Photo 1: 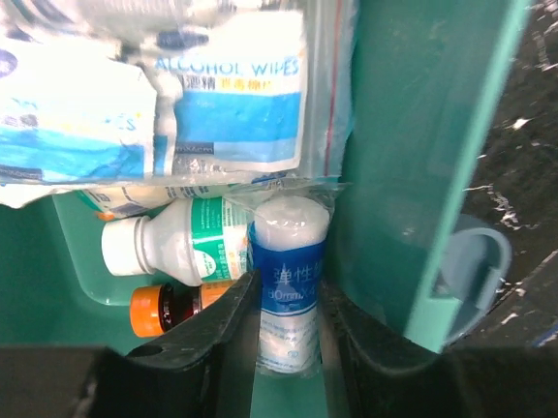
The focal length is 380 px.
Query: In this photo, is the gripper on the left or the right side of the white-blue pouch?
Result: right
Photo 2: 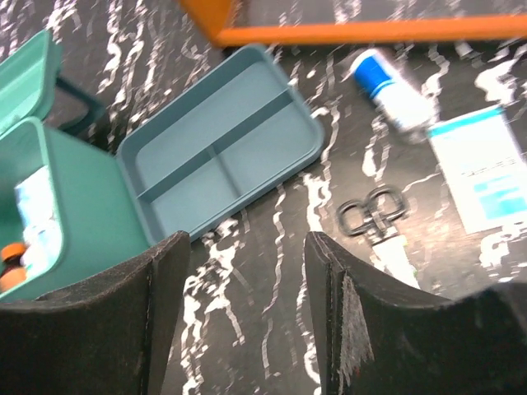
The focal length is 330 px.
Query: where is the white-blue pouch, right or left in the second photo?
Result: right
